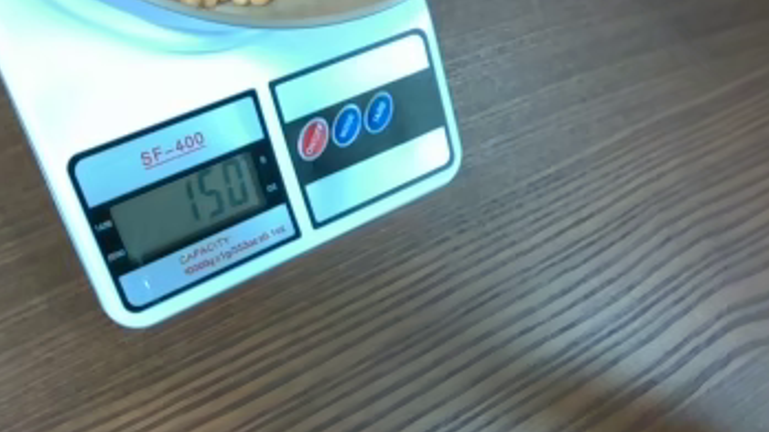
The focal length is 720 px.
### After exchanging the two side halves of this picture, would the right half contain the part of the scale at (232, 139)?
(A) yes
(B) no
A

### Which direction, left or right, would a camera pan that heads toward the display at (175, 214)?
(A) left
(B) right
A

